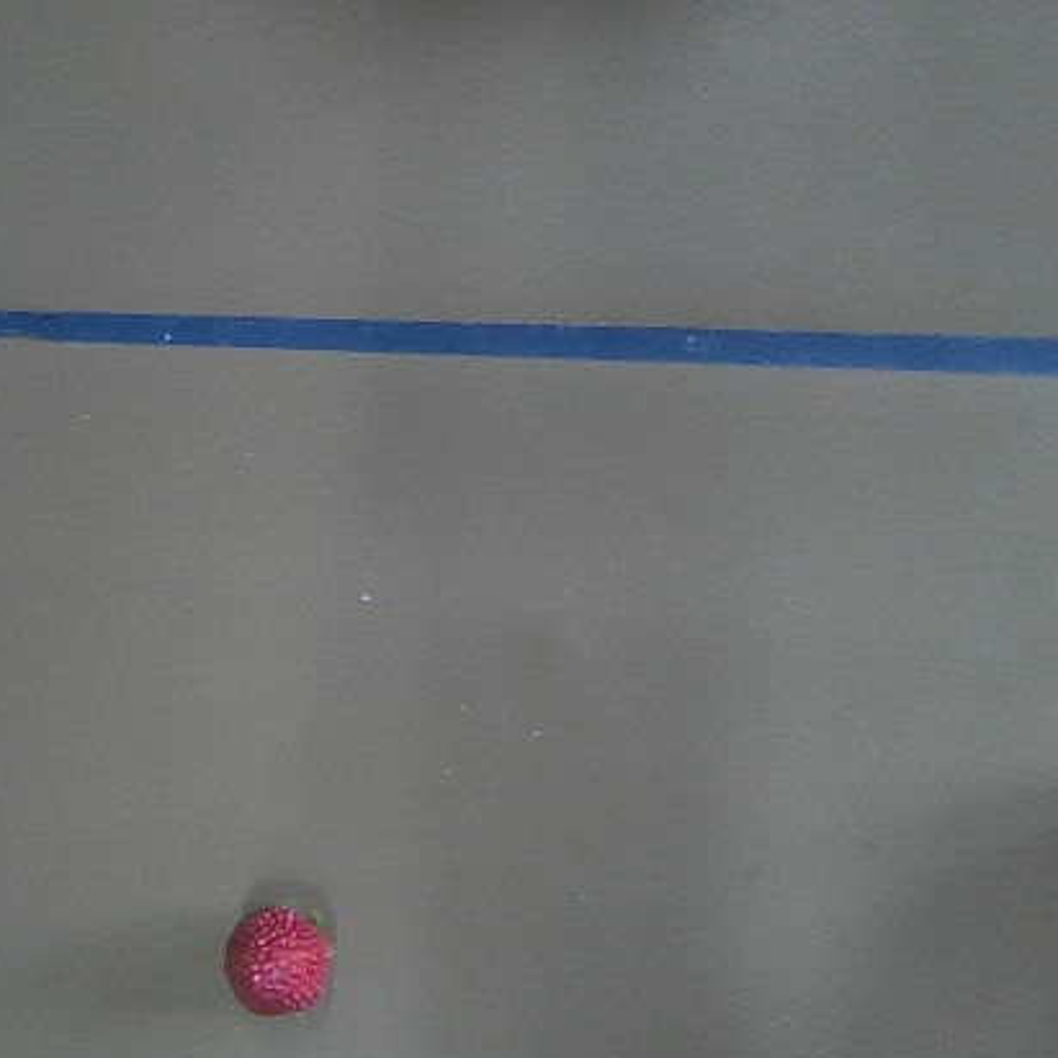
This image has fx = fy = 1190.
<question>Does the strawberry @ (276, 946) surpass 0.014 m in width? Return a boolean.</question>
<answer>True</answer>
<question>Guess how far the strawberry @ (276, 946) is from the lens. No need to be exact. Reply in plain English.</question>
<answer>The strawberry @ (276, 946) sits about 0.35 m away.</answer>
